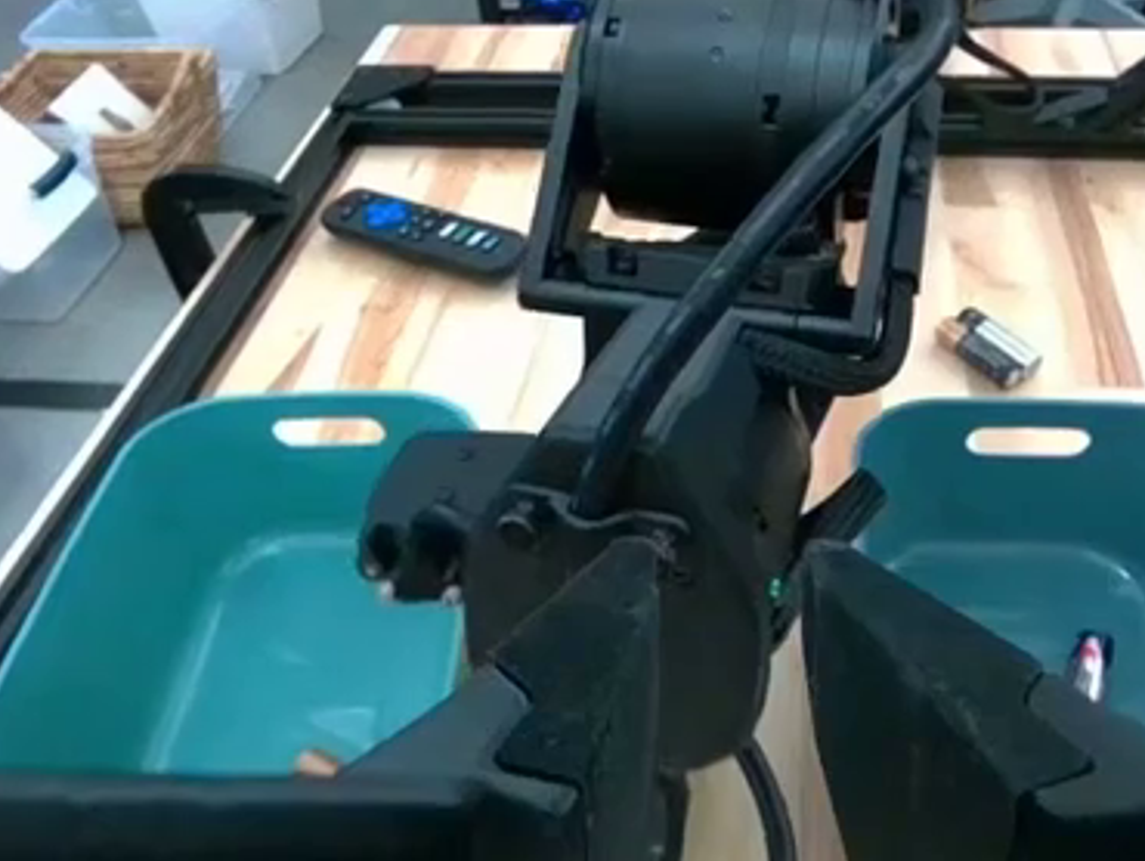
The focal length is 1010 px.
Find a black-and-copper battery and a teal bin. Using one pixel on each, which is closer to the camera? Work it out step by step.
Black-and-copper battery: at (988, 345), depth ≈ 51.4 cm
Teal bin: at (211, 655), depth ≈ 41.9 cm
Depths: 41.9 < 51.4
Answer: teal bin
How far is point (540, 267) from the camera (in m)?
0.222
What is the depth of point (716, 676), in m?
0.184
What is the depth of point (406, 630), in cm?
42.5
